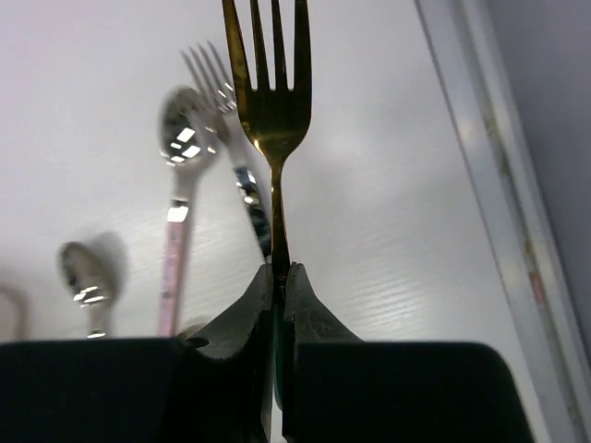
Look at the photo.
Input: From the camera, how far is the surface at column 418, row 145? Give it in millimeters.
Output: 275
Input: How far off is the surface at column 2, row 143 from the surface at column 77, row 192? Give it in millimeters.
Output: 78
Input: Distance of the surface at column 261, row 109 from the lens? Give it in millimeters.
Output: 130
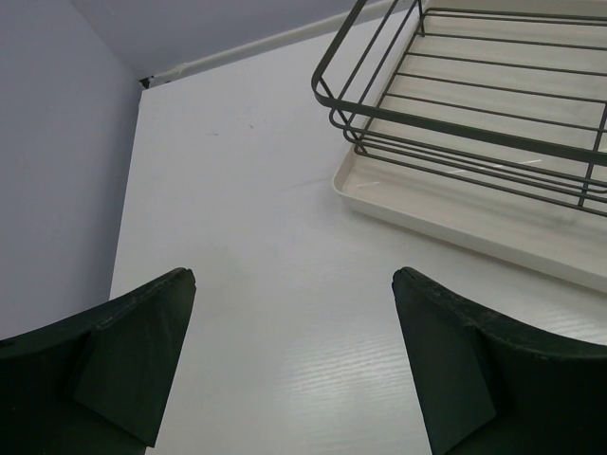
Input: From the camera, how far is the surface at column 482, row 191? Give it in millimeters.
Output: 331
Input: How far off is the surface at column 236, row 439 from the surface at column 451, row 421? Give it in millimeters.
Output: 280
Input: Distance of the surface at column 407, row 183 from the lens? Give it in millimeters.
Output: 355
